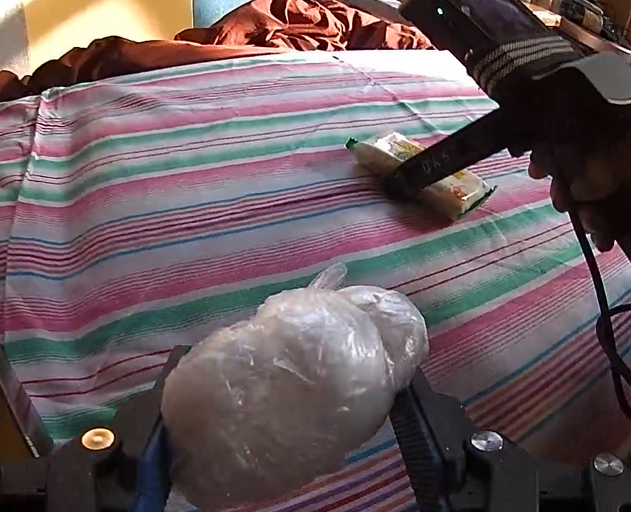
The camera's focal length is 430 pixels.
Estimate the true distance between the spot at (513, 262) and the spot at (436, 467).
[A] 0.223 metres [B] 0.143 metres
[A]
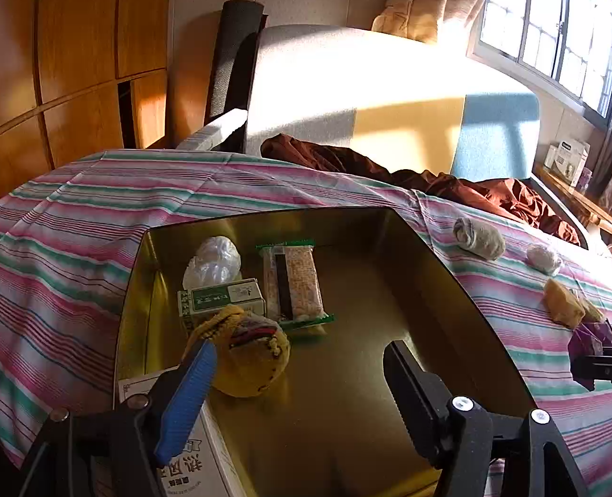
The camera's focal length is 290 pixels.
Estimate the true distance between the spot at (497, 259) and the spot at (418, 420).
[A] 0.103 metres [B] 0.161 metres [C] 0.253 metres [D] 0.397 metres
[D]
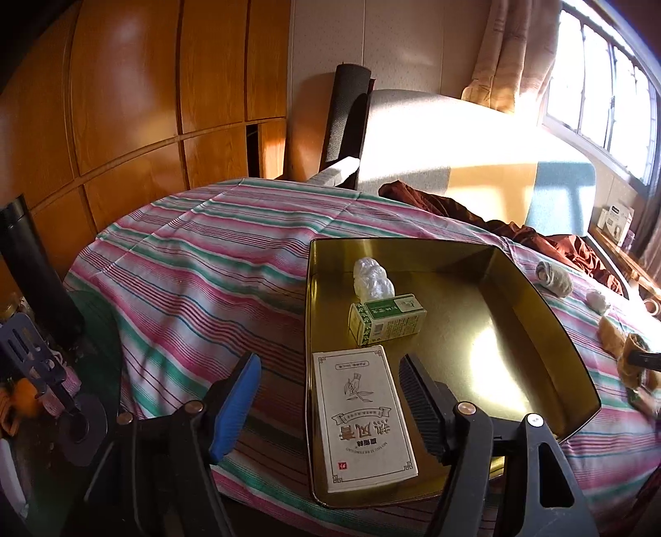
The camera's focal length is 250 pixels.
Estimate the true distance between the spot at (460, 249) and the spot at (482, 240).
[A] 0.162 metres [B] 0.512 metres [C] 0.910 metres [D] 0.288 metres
[A]
